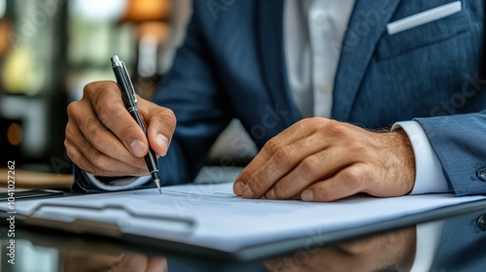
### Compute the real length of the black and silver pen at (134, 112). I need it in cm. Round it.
~13cm

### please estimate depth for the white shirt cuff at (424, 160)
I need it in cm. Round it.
~78cm

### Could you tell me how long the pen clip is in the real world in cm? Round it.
~4cm

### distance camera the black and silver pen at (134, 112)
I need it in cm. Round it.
~79cm

